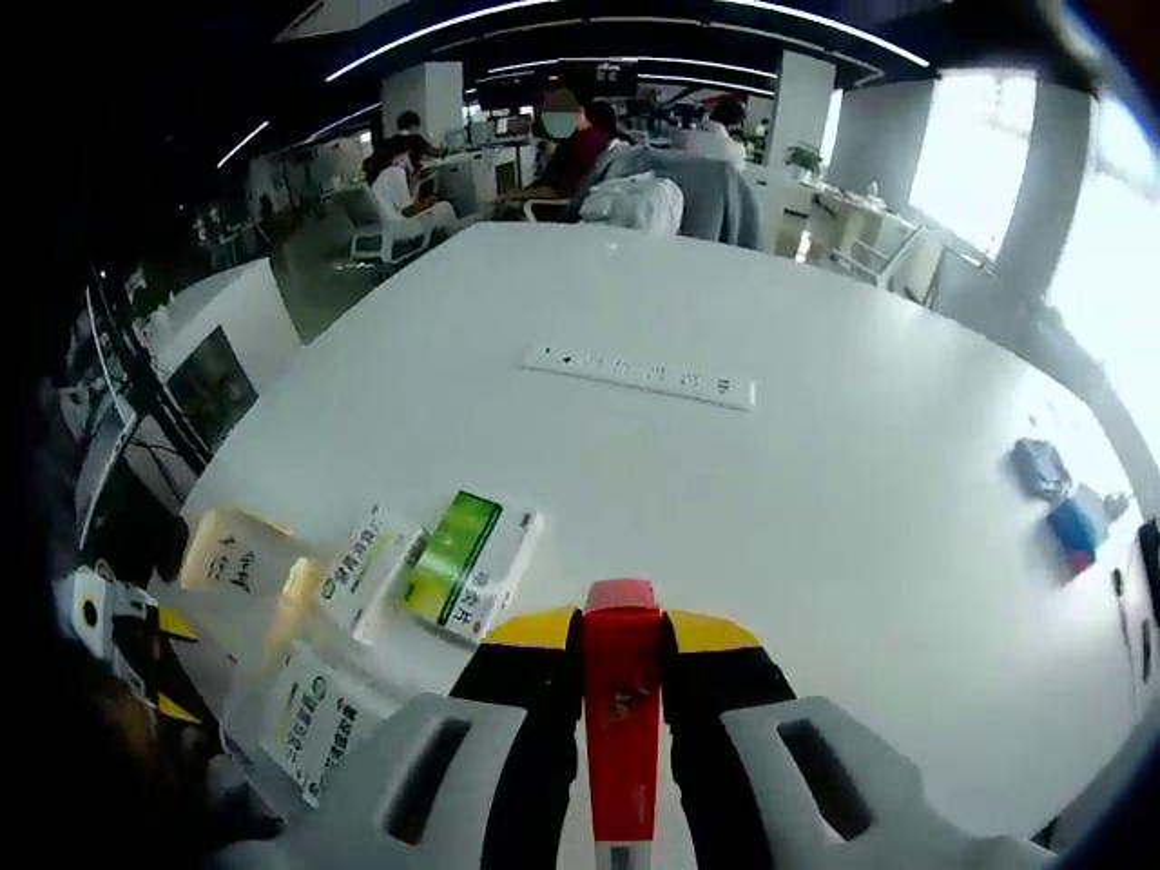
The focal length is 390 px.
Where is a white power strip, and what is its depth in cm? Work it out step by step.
Pixel: (727, 390)
Edge pixels: (528, 353), (754, 396)
Apparent size = sqrt((754 - 528)^2 + (396 - 353)^2) = 230 px
Real size ≈ 29.6 cm
Distance from the camera = focal length * real size / apparent size = 390 * 29.6 / 230 = 50.2 cm
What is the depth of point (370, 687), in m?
0.21
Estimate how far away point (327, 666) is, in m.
0.20
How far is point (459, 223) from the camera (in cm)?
209.0
